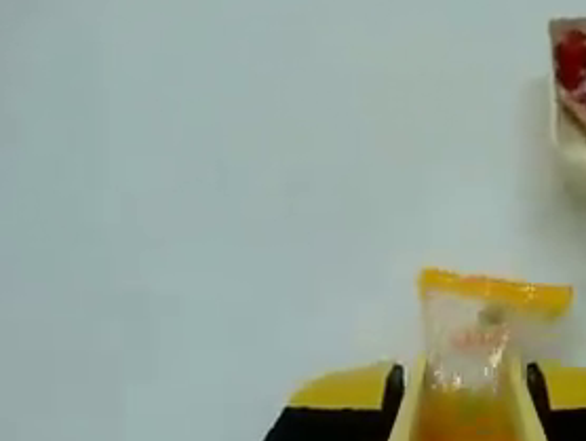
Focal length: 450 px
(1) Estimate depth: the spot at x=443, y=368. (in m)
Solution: It's 0.120 m away.
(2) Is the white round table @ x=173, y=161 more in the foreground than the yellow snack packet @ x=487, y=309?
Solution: no
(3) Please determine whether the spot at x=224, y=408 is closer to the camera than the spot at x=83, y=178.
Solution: yes
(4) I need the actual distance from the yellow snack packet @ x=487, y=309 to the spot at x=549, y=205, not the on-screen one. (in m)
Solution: About 0.081 m apart.
